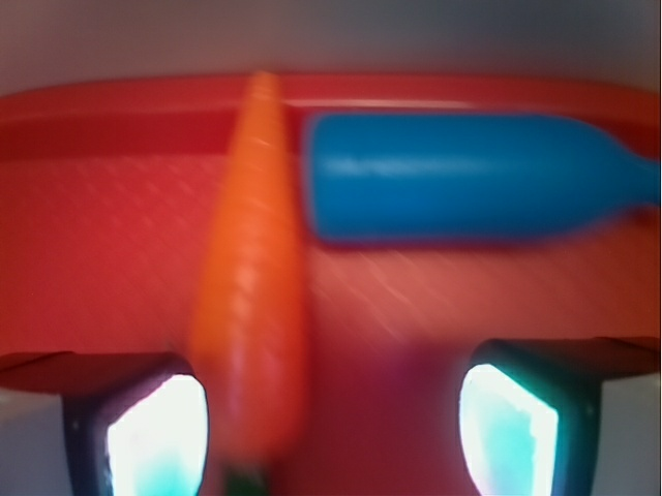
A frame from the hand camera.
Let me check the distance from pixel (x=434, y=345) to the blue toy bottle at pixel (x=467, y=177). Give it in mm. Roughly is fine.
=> 51 millimetres
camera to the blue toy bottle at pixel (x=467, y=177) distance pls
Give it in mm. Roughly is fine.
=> 90 millimetres
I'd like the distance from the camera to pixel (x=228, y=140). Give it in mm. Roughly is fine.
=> 118 millimetres
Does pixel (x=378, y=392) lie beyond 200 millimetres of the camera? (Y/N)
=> N
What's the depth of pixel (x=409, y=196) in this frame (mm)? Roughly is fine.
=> 93 millimetres
